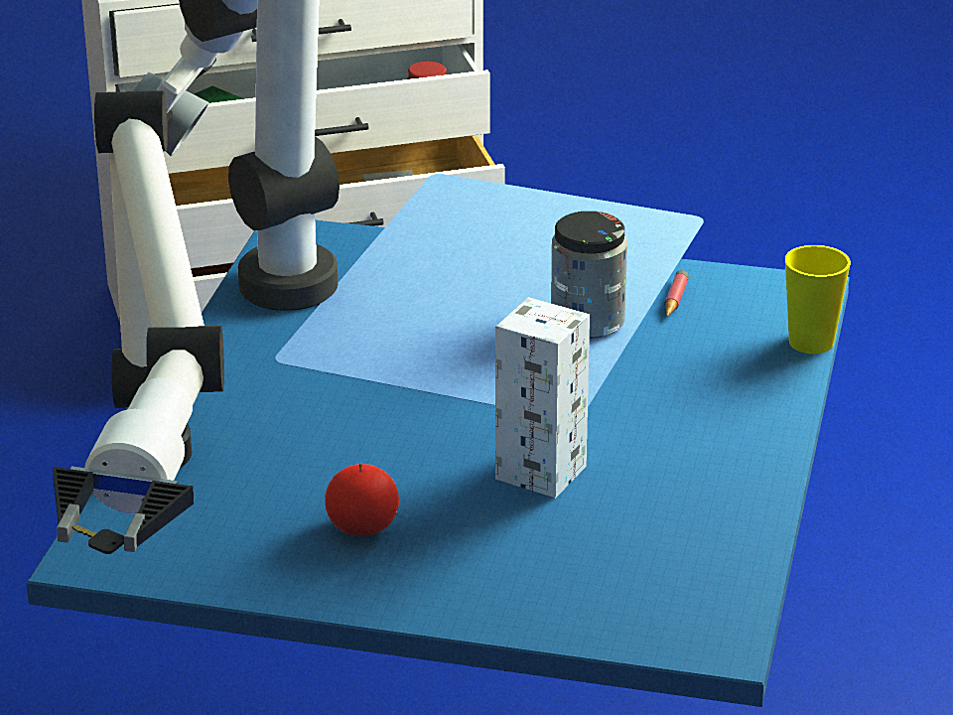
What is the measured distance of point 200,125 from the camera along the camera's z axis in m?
3.960

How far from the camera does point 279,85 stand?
280.1cm

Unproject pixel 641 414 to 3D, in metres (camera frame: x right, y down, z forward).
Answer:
(0.182, 0.063, 2.746)

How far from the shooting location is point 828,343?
2.853m

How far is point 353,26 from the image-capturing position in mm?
4063

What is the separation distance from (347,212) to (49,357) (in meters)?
0.631

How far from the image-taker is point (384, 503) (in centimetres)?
251.5

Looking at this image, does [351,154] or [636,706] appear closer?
[636,706]

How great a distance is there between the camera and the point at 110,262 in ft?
14.356

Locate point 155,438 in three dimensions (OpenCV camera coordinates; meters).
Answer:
(-0.279, 0.070, 2.171)

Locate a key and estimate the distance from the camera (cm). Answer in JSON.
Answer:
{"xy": [102, 539], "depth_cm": 209.6}

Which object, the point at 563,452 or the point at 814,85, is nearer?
the point at 563,452

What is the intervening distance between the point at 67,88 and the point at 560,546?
2.924 m

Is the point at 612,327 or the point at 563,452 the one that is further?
the point at 612,327

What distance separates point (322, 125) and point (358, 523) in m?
1.604

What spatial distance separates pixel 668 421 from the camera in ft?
8.970

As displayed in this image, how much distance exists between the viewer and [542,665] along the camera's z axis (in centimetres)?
239.1

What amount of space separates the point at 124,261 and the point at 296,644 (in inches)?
45.15

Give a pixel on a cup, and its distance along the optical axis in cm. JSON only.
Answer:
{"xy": [814, 296], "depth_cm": 280.8}
